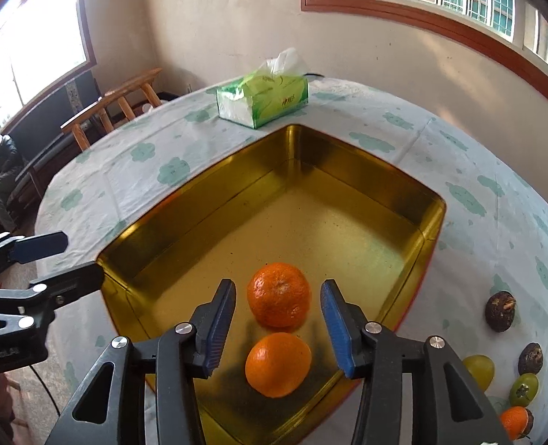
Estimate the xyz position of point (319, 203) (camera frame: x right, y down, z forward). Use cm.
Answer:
(4.4, -1.9, 21.5)

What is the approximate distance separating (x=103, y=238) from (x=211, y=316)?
8.27 inches

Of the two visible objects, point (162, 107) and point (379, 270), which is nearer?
point (379, 270)

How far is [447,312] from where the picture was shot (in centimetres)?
13.7

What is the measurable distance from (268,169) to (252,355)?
18.7cm

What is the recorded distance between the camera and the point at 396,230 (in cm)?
19.0

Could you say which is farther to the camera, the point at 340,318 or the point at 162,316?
the point at 162,316

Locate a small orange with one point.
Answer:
[513, 422]

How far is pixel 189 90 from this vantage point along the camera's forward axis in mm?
1656

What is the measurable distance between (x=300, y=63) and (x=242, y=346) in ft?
1.28

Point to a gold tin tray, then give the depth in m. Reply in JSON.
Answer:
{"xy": [352, 184], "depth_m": 0.222}

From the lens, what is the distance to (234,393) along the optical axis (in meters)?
0.12

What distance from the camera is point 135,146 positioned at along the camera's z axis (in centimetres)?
32.7

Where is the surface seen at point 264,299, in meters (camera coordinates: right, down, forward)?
(-0.006, 0.046, 0.130)

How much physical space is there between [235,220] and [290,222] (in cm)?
5.1

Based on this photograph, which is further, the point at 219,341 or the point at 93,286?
the point at 93,286

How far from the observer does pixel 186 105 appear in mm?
417

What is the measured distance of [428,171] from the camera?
24.8 centimetres

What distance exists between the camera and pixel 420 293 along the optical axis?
0.15 metres
